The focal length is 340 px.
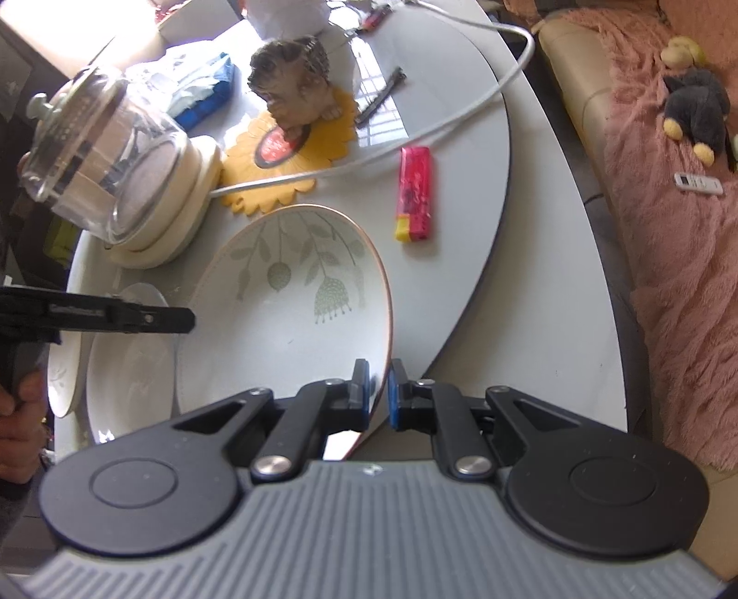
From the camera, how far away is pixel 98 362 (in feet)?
0.955

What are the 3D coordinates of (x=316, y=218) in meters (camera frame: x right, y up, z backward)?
(-0.031, 0.036, -0.182)

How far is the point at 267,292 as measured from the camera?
19.9cm

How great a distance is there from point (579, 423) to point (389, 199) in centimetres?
21.8

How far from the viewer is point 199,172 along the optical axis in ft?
0.993

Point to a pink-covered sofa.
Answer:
(669, 231)

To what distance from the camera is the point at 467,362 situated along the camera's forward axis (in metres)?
0.209

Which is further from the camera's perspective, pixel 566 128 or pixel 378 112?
pixel 566 128

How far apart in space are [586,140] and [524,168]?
74.9 centimetres

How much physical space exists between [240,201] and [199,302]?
14.3 centimetres

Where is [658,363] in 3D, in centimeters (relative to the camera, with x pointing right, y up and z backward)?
(52.8, -14.6, -46.1)

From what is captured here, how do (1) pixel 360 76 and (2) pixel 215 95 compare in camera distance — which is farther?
(2) pixel 215 95

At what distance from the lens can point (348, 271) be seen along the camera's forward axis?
17.3cm

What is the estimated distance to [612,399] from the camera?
168 millimetres

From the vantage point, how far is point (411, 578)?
32 mm

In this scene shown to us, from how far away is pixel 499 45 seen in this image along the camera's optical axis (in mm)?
293

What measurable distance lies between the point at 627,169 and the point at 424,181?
639 mm

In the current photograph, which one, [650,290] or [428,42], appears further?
[650,290]
